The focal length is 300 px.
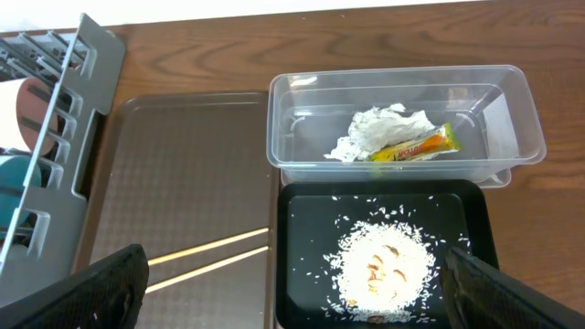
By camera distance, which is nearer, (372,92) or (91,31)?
(372,92)

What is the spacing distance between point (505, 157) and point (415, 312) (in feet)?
0.754

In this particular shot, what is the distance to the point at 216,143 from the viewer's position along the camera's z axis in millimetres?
487

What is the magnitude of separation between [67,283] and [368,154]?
0.399m

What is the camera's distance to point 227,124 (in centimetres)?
49.7

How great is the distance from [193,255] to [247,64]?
1.104 feet

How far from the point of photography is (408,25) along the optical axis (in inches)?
20.76

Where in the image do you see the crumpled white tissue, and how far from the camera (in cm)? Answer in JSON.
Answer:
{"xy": [384, 128], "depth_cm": 43.8}

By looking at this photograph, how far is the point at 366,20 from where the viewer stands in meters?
0.541

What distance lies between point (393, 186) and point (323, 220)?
0.111m

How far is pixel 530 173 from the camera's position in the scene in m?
0.418

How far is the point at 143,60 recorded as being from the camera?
1.862ft

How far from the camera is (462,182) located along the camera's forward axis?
1.294 ft

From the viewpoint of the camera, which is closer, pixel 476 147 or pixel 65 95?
pixel 476 147

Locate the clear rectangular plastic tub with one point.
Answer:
(512, 119)

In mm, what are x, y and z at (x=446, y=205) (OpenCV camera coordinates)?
(219, 59, 414)

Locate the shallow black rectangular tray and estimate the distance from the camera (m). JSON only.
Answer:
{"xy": [302, 219], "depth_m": 0.430}

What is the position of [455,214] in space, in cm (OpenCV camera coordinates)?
(22.9, 7.1, 40.8)

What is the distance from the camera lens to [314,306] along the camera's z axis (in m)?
0.388

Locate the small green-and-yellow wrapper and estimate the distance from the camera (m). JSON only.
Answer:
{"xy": [416, 145], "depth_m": 0.424}

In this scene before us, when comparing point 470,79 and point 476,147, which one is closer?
point 470,79
